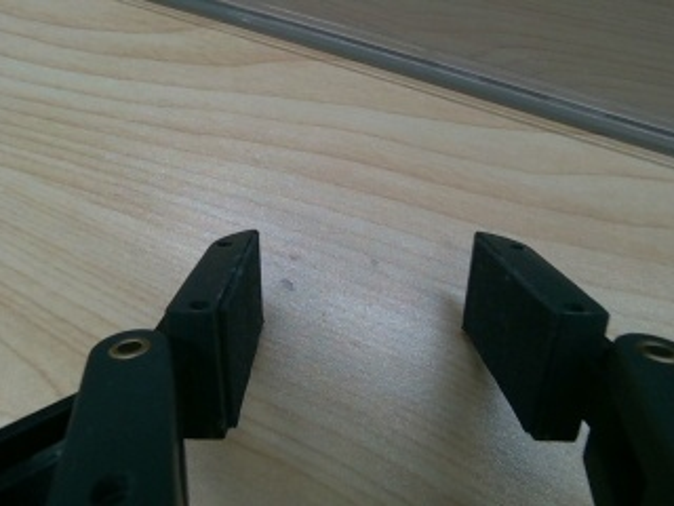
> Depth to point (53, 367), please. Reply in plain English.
103mm.
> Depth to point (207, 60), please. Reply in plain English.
155mm.
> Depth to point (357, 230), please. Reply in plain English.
123mm.
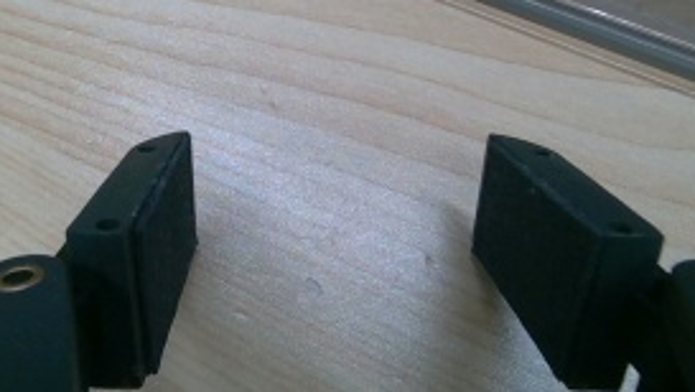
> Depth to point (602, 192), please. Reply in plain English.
79mm.
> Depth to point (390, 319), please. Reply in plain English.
105mm.
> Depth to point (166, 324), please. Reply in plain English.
75mm.
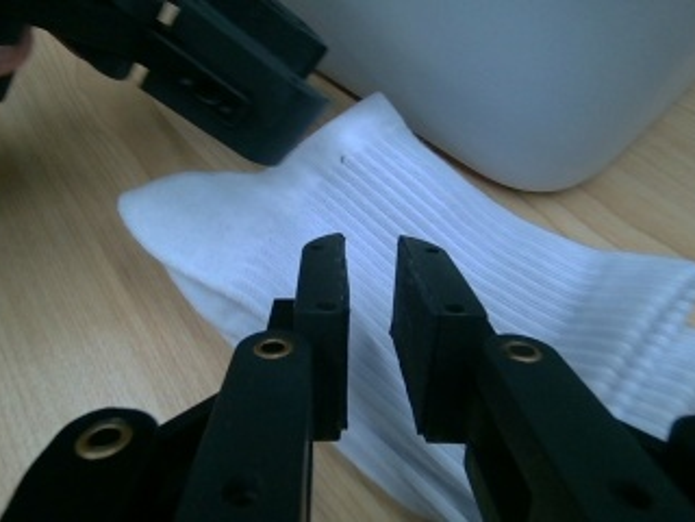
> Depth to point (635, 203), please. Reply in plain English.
169mm.
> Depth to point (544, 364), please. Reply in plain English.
68mm.
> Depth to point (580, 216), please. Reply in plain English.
166mm.
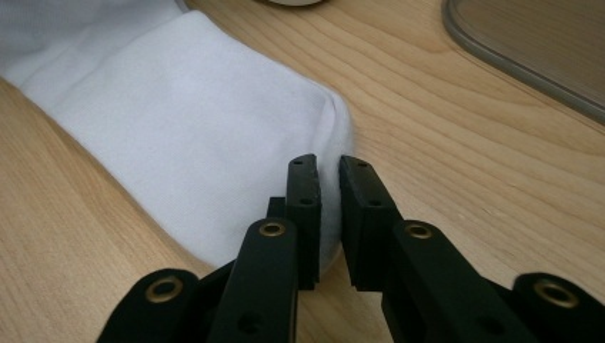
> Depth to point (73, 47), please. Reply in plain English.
160mm.
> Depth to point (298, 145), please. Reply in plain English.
120mm.
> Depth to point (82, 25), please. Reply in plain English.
164mm.
